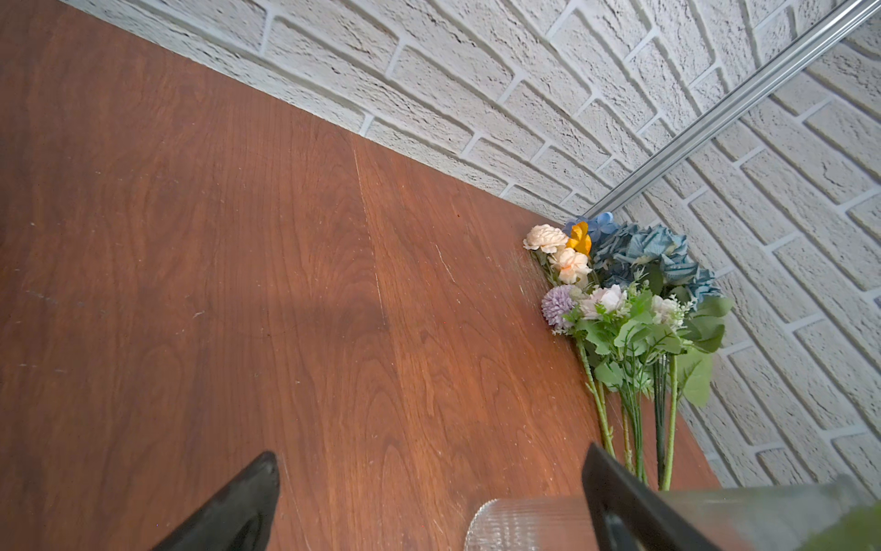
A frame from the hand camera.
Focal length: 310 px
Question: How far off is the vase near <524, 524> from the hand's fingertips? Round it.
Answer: 19 centimeters

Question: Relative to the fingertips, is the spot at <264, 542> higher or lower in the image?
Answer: lower

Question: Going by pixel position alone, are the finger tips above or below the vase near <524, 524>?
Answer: above

